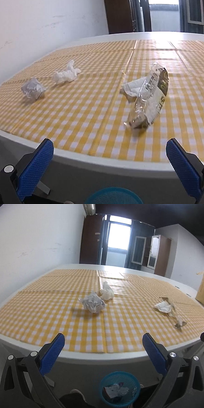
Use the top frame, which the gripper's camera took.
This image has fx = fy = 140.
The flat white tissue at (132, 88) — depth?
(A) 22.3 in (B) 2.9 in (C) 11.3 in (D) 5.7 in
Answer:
C
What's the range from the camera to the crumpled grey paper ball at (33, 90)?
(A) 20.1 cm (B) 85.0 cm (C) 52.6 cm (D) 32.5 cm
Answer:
D
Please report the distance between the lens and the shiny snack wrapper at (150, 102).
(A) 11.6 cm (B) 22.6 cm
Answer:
B
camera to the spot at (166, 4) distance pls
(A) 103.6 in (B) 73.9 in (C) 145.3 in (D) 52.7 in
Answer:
A
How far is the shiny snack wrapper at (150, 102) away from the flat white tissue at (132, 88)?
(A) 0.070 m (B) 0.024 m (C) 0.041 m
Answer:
A
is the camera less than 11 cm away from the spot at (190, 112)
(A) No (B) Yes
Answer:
A
